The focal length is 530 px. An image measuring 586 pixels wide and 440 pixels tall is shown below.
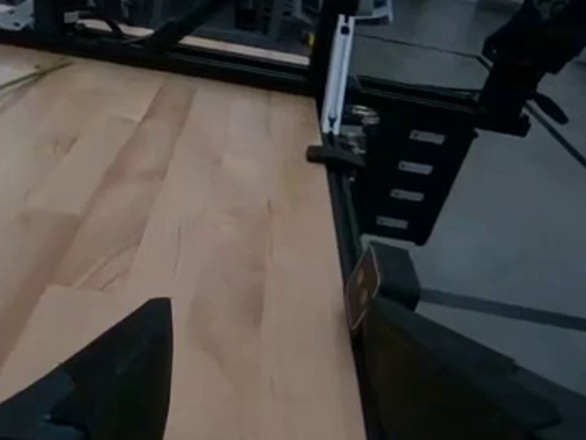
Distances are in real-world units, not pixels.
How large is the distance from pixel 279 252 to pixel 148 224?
104mm

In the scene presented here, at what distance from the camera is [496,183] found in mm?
2741

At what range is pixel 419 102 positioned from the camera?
2.380 ft

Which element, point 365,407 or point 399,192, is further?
point 399,192

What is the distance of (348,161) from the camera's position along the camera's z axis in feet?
1.833

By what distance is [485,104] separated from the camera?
29.75 inches

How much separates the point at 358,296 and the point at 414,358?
0.856 ft

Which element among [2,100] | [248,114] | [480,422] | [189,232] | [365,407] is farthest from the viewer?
[248,114]

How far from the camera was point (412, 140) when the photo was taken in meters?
0.745

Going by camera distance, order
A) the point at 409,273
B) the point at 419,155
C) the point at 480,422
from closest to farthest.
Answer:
1. the point at 480,422
2. the point at 409,273
3. the point at 419,155

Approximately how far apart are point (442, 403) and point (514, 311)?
6.401 ft

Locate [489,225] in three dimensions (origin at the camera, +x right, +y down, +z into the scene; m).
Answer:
(0.819, 0.026, 2.362)

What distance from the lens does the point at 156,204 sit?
431mm

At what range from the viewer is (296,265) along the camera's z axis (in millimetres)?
404

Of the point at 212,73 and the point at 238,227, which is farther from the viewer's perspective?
the point at 212,73

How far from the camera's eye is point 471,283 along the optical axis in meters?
1.963

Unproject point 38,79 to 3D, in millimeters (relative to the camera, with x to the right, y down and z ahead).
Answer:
(-297, -165, 590)

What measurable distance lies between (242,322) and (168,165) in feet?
0.677

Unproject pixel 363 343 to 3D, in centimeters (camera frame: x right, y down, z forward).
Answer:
(4.4, 8.0, 34.9)

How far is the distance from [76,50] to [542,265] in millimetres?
1992

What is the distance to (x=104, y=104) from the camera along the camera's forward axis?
570 millimetres

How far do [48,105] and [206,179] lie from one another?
206 millimetres

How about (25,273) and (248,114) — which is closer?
(25,273)
